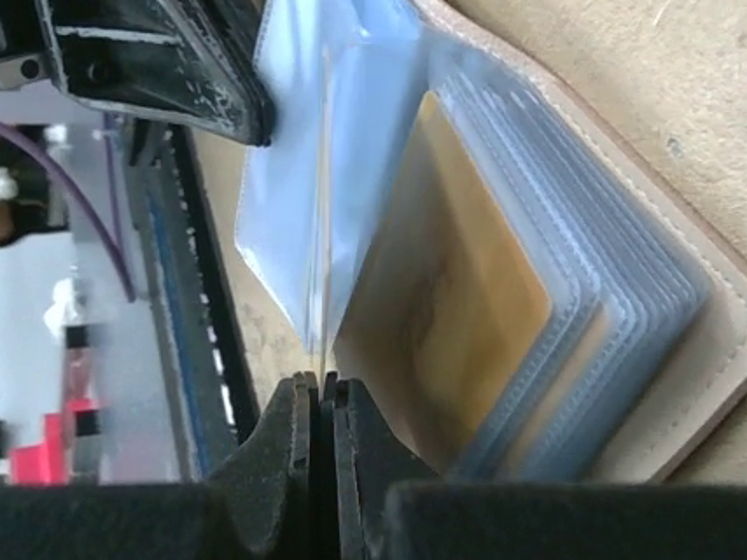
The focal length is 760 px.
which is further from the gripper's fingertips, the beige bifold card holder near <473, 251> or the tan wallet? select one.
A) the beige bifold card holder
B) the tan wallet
B
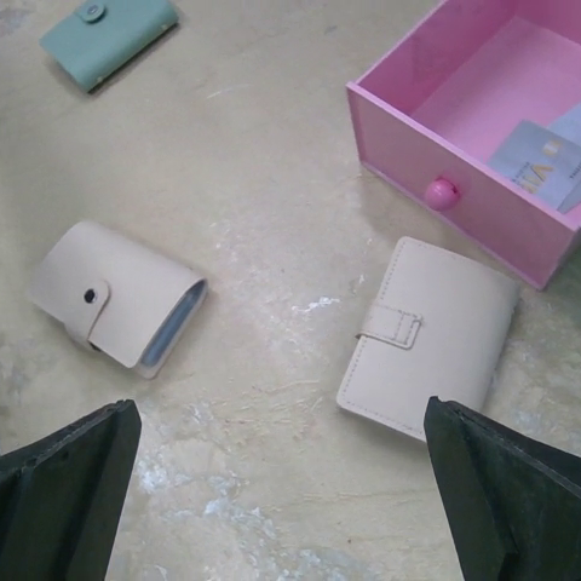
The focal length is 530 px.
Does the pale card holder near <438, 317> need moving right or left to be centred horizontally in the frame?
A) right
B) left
B
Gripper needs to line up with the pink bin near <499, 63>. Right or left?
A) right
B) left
A
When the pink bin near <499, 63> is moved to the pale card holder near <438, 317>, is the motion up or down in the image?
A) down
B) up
A
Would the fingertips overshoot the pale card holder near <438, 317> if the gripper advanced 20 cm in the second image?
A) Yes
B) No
A
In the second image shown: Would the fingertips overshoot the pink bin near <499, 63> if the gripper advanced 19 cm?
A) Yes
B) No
B
